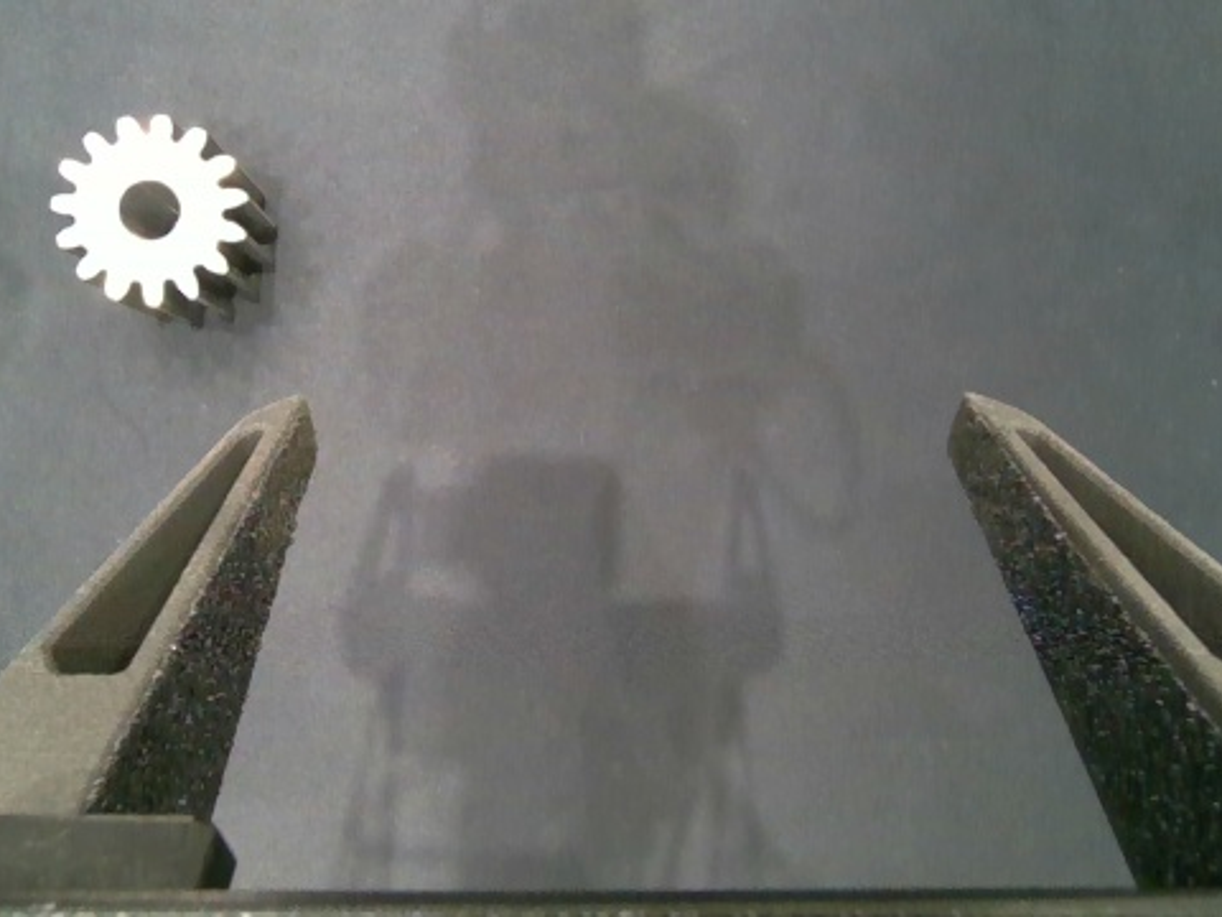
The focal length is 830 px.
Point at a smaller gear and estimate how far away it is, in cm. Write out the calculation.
Location: (169, 233)
Edges: (130, 304), (197, 128)
Size in pixels = sqrt((197 - 130)^2 + (304 - 128)^2) = 188 px
Actual size ≈ 5.0 cm
Distance = focal length * actual size / size in pixels = 830 * 5.0 / 188 = 22.1 cm
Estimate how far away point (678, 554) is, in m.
0.255
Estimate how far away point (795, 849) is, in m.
0.256
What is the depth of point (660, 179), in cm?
25.7
